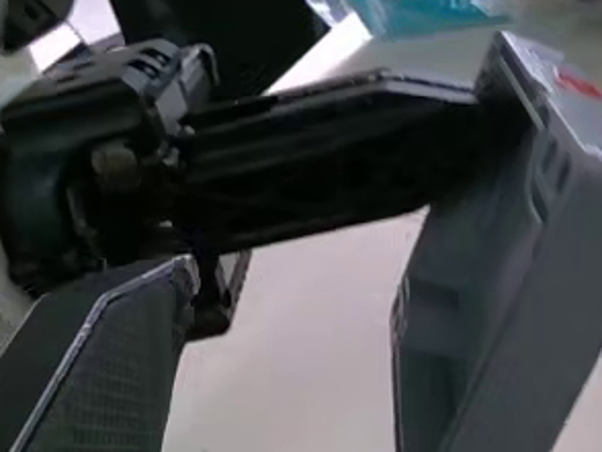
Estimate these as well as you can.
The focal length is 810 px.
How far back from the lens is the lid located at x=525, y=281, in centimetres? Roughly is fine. ~10 centimetres.
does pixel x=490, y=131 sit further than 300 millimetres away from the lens No.
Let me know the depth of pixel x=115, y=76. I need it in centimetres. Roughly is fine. ~16 centimetres.
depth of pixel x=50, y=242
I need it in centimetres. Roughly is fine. ~16 centimetres.
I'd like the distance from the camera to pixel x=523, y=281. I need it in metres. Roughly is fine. ~0.10 metres.
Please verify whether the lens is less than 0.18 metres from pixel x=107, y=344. Yes.
